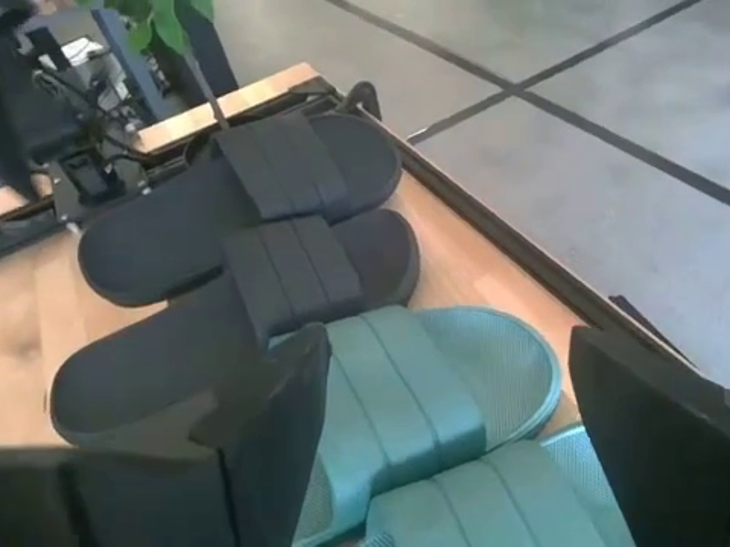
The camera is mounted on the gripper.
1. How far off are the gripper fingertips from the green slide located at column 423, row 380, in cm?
12.3 centimetres.
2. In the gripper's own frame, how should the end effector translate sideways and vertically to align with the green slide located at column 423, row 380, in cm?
0.3 centimetres left, then 7.1 centimetres down.
